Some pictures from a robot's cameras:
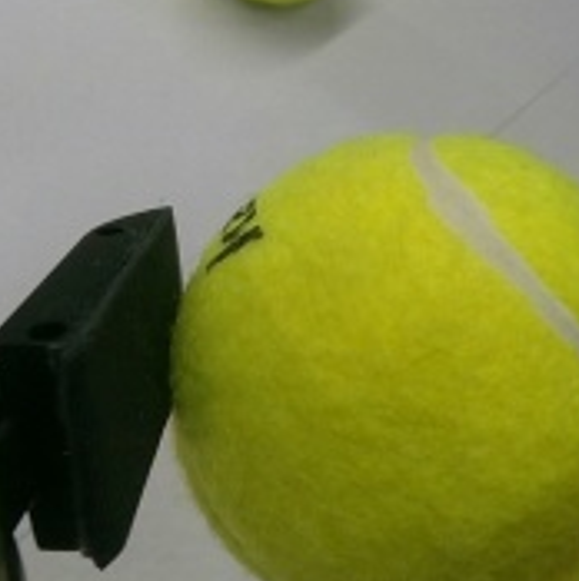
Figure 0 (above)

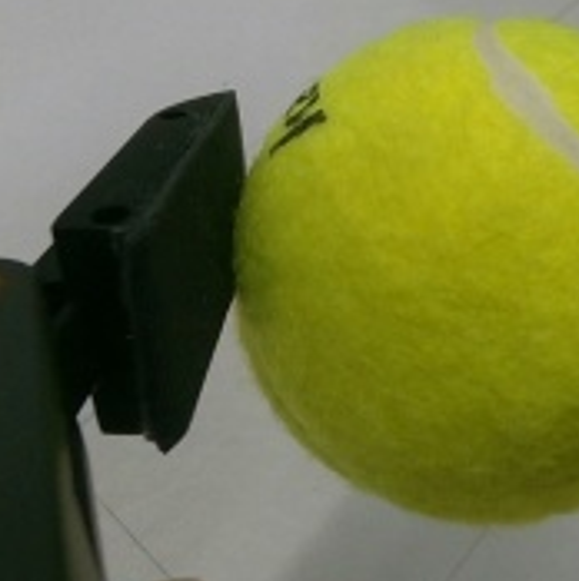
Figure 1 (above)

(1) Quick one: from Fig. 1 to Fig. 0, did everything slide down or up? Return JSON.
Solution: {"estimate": "down"}
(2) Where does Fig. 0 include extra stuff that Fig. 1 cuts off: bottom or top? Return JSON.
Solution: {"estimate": "top"}
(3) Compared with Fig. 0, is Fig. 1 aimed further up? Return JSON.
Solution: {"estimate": "no"}
